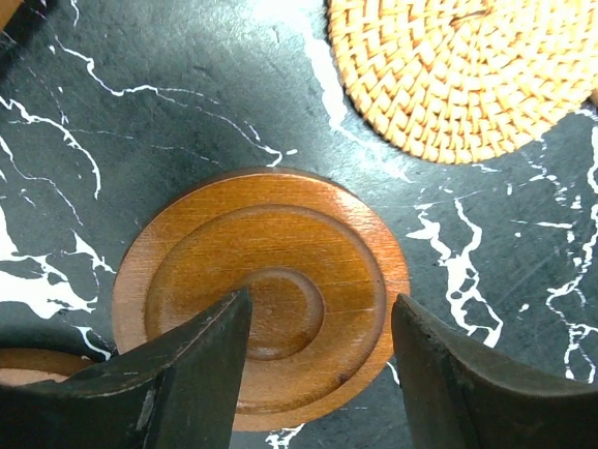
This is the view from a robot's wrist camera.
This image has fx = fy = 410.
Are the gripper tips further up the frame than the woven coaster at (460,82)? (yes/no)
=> No.
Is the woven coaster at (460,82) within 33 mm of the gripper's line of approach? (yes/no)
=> No.
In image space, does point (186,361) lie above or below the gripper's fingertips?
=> Point (186,361) appears below the gripper's fingertips in the picture.
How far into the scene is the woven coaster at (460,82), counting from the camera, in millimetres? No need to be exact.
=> It's roughly 135 mm from the lens.
